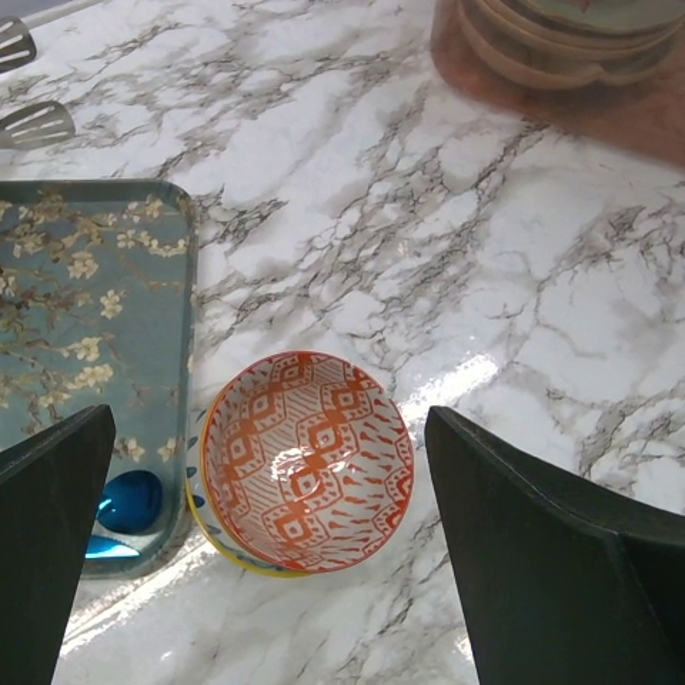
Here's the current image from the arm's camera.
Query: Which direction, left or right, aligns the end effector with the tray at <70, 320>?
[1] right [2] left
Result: [2] left
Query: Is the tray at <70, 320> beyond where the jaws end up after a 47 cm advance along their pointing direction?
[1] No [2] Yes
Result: [1] No
